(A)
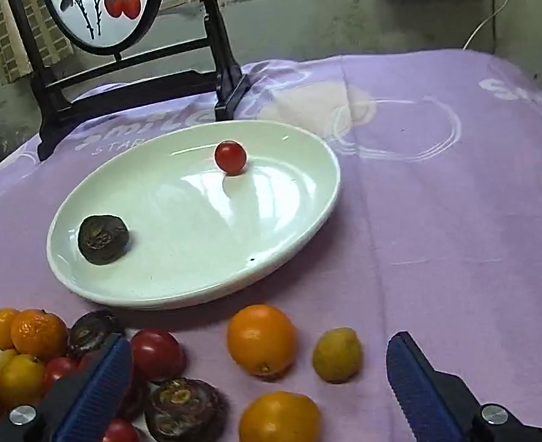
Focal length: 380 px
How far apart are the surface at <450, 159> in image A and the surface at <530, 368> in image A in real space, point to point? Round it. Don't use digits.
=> twenty-one centimetres
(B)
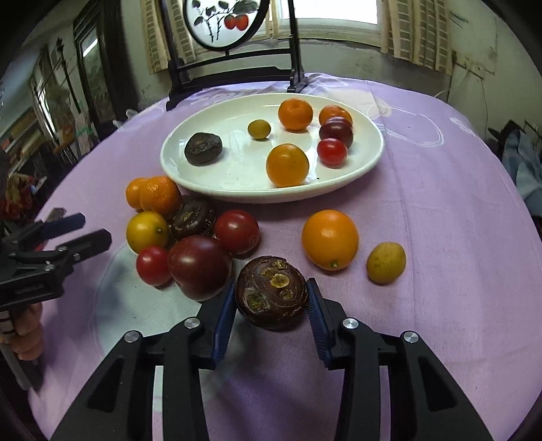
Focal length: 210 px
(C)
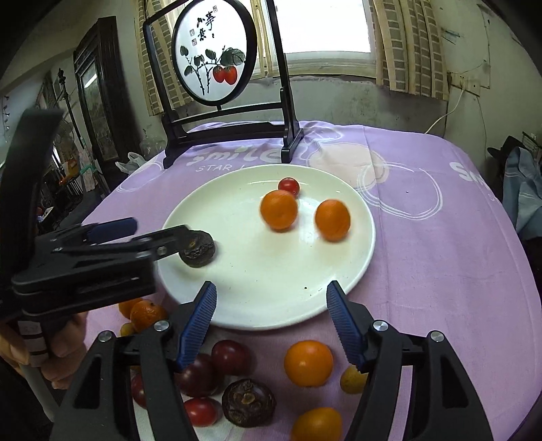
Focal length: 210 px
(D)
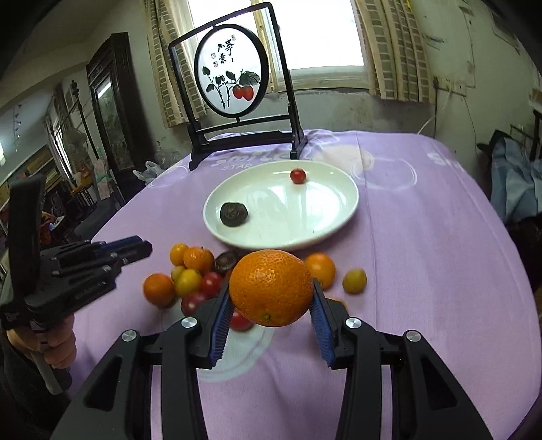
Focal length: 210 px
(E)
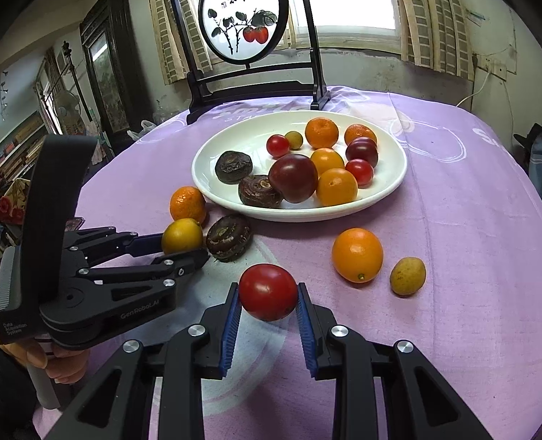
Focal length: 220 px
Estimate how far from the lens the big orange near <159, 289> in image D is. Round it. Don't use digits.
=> twenty-two centimetres
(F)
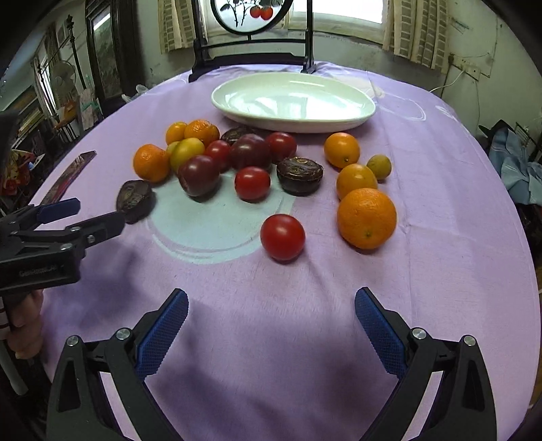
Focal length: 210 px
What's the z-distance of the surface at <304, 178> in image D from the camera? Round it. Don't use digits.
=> thirty-nine centimetres
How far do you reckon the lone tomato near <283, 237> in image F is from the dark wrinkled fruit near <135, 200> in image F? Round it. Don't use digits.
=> fourteen centimetres
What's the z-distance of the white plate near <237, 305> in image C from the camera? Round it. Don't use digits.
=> nineteen centimetres
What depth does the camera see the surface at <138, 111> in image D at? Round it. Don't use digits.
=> one hundred twenty-three centimetres
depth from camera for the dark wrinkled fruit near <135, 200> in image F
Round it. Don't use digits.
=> sixteen centimetres
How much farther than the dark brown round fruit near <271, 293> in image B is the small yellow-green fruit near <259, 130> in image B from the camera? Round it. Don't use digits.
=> thirteen centimetres
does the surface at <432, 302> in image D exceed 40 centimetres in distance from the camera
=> no
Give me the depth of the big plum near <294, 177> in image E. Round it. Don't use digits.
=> seventeen centimetres
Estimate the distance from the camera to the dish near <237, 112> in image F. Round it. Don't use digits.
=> twenty-one centimetres
